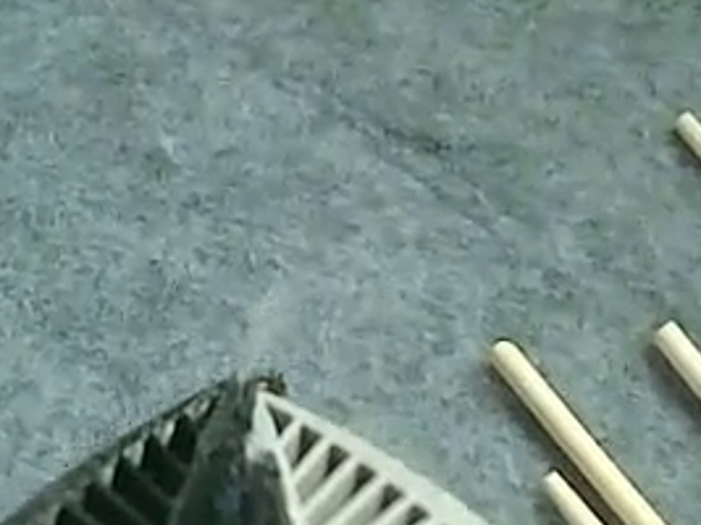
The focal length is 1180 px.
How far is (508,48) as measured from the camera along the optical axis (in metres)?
0.270

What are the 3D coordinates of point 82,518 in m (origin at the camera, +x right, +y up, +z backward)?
(-0.024, -0.023, -0.107)

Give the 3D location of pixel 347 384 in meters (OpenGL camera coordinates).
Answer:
(-0.001, -0.024, -0.235)

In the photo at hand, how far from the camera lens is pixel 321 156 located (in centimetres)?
25.6

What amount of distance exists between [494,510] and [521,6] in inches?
4.60

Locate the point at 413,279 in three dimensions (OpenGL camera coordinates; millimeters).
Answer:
(13, -3, -245)

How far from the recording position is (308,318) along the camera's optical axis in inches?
9.46

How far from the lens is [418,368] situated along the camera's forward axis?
0.237 meters

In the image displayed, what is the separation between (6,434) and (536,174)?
0.401 ft

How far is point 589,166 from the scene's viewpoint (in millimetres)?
258

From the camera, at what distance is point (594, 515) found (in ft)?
0.745

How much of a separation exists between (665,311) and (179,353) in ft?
0.324

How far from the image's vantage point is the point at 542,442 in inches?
9.16

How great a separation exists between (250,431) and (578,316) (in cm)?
12.6

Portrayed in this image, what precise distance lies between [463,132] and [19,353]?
0.345 ft

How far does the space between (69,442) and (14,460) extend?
0.011 m

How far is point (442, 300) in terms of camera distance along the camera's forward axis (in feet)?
0.799

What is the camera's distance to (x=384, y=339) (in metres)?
0.239
